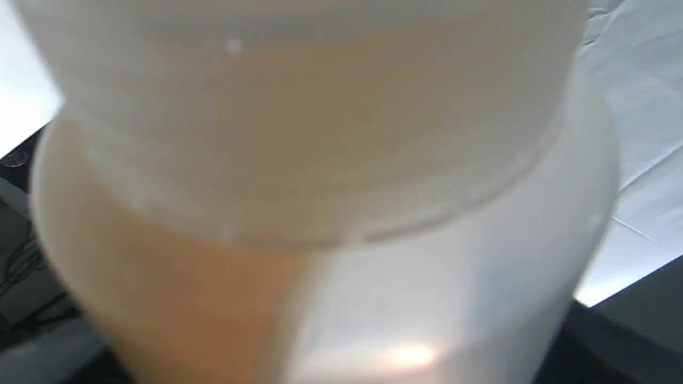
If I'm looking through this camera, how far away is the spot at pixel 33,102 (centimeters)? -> roughly 35.9cm
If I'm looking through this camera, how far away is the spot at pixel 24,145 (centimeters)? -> roughly 37.5cm
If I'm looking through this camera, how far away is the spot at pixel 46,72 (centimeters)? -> roughly 35.1cm
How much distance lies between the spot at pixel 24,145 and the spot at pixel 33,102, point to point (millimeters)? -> roughly 40mm
